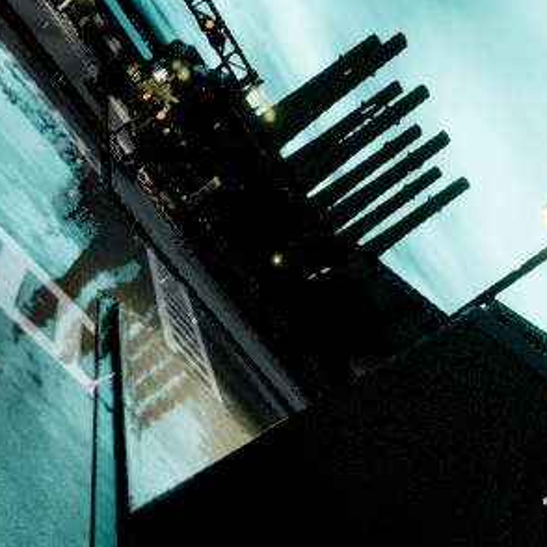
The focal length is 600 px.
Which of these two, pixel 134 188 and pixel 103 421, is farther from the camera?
pixel 134 188

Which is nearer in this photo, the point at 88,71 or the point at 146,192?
the point at 146,192

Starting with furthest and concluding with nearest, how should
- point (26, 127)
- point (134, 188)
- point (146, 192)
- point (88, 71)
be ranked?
point (88, 71), point (146, 192), point (134, 188), point (26, 127)

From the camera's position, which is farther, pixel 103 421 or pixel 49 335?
pixel 49 335

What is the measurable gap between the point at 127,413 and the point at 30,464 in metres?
2.95

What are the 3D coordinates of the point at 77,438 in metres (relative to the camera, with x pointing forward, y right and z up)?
(8.10, -2.78, -2.34)

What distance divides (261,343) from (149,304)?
22495 mm

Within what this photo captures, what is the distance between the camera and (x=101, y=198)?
2340 cm

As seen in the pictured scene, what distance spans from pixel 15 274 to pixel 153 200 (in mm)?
27967

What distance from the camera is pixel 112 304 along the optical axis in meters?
14.3

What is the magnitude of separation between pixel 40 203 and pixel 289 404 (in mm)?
19466

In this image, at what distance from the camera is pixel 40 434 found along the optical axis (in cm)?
730

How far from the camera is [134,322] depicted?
1410 centimetres

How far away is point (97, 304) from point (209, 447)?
4039 mm

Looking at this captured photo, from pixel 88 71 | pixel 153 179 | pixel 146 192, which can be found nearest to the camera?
pixel 146 192

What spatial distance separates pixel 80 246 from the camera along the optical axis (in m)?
15.6

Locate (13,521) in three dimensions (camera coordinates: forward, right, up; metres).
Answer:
(5.66, -2.63, -2.51)

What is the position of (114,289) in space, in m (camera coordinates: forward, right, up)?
(15.70, -4.20, -0.50)

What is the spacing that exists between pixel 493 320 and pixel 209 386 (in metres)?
15.0

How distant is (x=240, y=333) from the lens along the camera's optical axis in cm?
3281

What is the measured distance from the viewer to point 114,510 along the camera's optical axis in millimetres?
7425

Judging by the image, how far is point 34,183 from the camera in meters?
15.8

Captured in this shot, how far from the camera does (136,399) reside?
10.5 m
